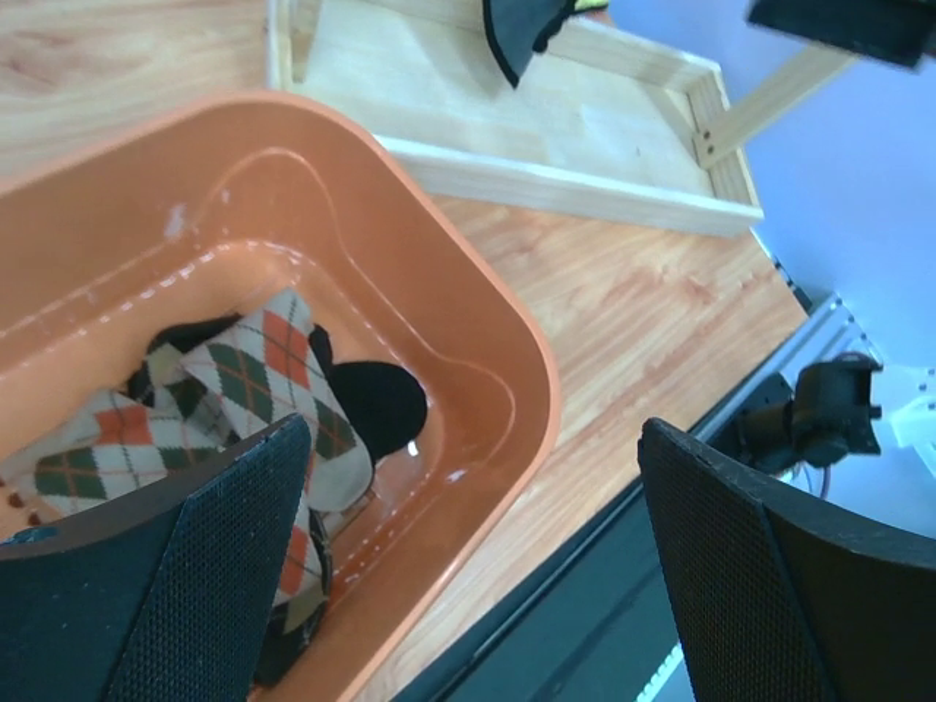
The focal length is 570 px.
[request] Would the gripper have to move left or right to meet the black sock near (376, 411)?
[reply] left
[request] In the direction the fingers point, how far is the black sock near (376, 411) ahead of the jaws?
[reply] 16.6 cm
